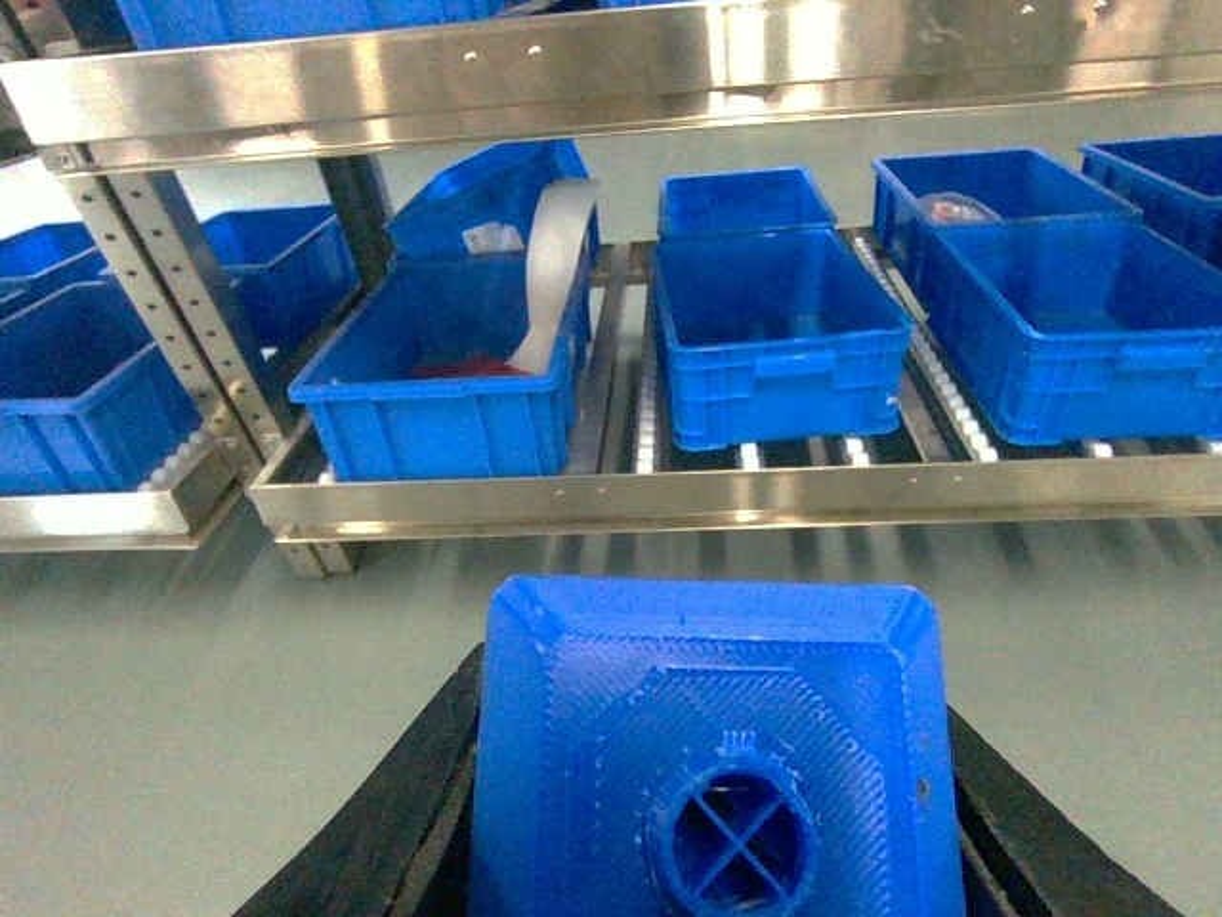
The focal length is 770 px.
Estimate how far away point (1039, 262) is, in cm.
130.5
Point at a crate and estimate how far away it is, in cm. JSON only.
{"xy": [774, 325], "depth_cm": 140.7}
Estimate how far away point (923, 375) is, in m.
1.308
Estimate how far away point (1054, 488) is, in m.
1.009
